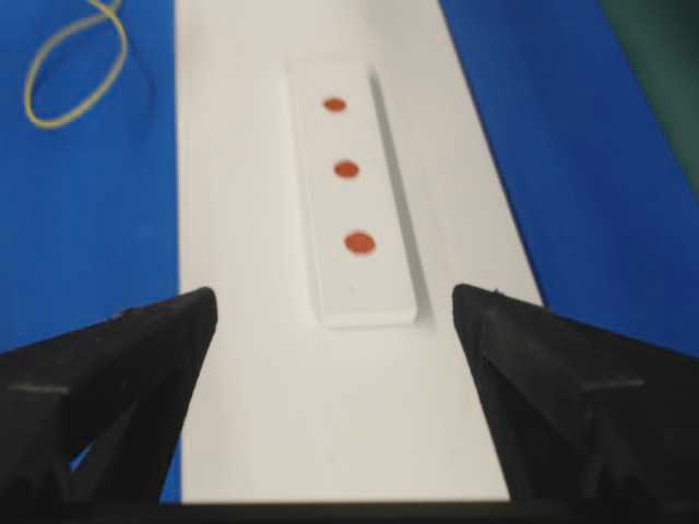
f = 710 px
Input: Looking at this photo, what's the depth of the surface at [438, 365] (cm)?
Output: Around 39.5 cm.
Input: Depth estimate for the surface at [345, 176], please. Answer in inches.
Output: I'd say 17.7 in.
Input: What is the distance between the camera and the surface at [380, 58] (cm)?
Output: It's 54.5 cm away.
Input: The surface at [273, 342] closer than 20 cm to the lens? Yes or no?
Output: No.
